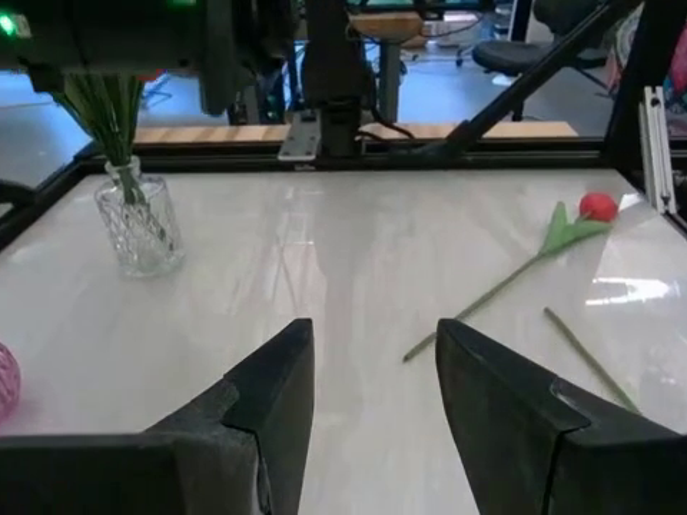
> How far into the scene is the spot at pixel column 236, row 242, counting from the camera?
roughly 49 centimeters
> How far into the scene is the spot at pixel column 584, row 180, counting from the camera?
roughly 59 centimeters
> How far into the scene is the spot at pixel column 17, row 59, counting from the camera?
roughly 17 centimeters
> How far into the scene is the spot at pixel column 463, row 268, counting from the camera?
roughly 45 centimeters
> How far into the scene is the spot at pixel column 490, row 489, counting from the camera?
roughly 8 centimeters
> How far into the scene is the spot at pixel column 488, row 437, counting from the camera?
roughly 8 centimeters
